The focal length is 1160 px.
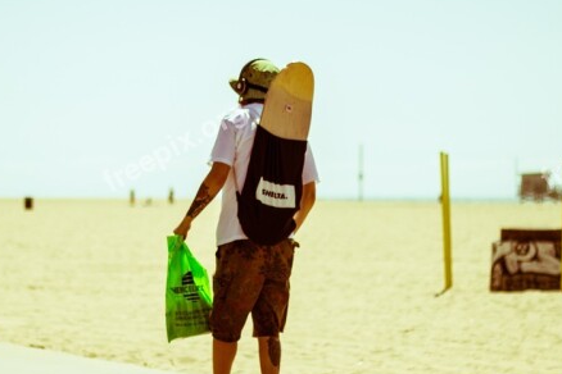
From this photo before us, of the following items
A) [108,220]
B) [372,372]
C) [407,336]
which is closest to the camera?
[372,372]

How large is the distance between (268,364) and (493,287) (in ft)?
45.3

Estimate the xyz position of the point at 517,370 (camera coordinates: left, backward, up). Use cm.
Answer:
(-234, -1167, -182)

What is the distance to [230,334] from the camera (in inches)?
259

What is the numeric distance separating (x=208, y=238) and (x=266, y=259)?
32.9 m

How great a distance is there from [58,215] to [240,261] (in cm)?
6025

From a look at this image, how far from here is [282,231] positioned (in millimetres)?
6501

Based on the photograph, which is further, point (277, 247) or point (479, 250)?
point (479, 250)

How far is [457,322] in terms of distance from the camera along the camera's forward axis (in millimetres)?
15965

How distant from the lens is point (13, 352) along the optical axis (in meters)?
10.5

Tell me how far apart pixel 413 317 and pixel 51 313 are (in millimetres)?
5111

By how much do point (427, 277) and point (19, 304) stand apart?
918 centimetres

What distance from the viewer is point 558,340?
1410 centimetres

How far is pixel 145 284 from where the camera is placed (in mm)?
21896

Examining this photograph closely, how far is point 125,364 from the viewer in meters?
10.00

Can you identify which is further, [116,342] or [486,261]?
[486,261]

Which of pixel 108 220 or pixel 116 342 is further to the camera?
pixel 108 220

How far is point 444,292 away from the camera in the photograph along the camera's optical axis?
20.0 metres

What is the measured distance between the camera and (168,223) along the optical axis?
55458mm

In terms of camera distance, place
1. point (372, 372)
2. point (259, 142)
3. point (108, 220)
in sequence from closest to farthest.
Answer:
point (259, 142) → point (372, 372) → point (108, 220)

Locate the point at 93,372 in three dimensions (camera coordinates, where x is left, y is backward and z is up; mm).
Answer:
(1524, -9351, -1506)

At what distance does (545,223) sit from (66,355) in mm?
50029

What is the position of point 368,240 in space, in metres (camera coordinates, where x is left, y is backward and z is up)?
(-2.94, -39.25, -1.79)
